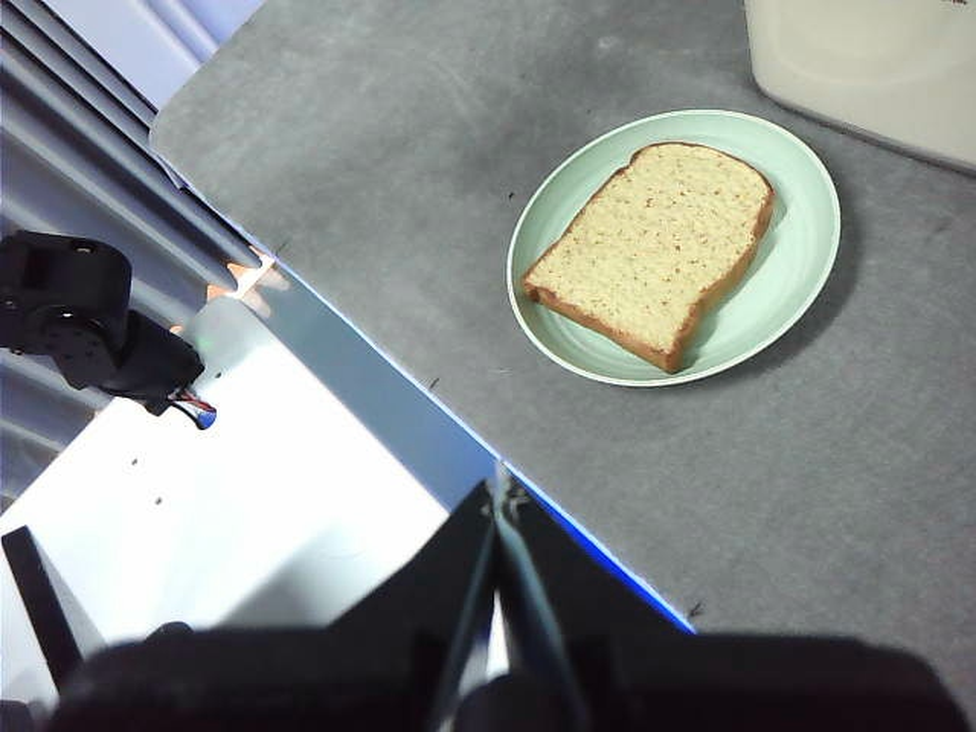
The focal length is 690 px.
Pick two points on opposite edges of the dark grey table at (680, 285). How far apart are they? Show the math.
Physical size ≈ 28.9 cm
Edges: (520, 469), (820, 126)
Size in the image = sqrt((820 - 520)^2 + (469 - 126)^2) = 456 px
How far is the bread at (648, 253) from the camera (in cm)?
44.3
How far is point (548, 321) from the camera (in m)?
0.447
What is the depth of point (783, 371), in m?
0.381
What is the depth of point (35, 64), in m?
1.147
